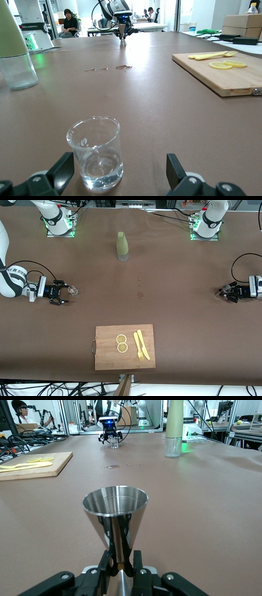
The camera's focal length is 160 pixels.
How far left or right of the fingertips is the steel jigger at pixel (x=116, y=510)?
left 0.3 centimetres
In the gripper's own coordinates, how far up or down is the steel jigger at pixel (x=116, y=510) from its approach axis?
up 5.6 centimetres
